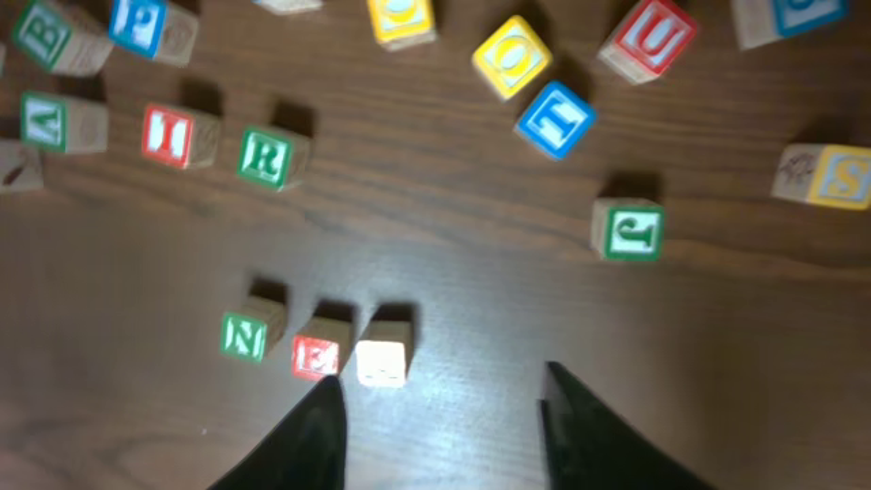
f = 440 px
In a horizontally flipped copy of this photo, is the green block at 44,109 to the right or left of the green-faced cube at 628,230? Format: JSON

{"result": "right"}

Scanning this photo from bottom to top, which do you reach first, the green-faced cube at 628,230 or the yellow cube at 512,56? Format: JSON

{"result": "the green-faced cube"}

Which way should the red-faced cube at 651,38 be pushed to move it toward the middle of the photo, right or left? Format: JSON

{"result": "left"}

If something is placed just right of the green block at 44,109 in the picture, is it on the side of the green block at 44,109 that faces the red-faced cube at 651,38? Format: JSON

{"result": "yes"}

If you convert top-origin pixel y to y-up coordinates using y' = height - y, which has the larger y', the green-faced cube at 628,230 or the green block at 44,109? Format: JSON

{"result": "the green block"}

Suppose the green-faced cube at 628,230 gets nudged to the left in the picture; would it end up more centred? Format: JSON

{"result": "yes"}

